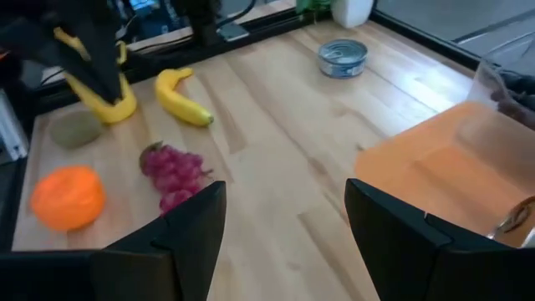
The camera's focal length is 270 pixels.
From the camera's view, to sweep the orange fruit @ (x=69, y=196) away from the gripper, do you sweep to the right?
No
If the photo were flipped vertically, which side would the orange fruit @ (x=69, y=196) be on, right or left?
Left
